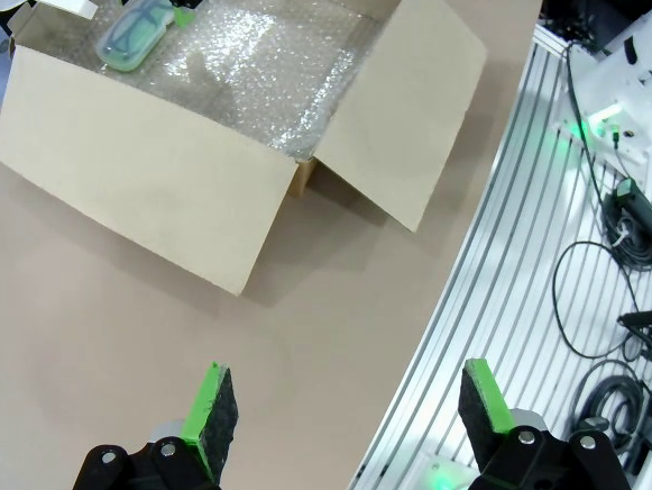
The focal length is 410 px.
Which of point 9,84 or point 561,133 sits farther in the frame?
point 561,133

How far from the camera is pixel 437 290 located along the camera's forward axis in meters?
0.41

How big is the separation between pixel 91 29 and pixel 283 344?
1.461 feet

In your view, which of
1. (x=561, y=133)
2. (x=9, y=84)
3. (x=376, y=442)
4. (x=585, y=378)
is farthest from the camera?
(x=561, y=133)

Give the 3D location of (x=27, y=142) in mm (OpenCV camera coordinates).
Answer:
(-309, -109, 332)

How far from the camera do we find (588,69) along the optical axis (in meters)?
0.67

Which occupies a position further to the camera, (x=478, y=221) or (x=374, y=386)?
(x=478, y=221)

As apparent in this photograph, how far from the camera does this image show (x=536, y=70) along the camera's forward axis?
2.241 feet

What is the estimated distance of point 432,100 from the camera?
1.188ft

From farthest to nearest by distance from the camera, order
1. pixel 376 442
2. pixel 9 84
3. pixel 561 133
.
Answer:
pixel 561 133 > pixel 376 442 > pixel 9 84

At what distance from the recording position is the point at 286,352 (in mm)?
378

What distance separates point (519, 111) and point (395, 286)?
18.51 inches

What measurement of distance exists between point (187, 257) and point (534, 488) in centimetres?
32.0

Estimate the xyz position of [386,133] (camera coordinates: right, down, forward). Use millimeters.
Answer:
(51, -95, 335)

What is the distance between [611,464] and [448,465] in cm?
51.5

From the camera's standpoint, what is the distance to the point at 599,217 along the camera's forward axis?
631 millimetres

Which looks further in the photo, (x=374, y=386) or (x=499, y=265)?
(x=499, y=265)

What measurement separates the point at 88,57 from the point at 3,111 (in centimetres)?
12.4

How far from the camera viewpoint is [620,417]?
0.55 m

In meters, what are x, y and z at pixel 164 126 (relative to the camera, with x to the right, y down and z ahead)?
(-0.135, -0.100, 0.313)

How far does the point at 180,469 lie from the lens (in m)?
0.08

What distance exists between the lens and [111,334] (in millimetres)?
360

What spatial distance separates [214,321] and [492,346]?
407 millimetres
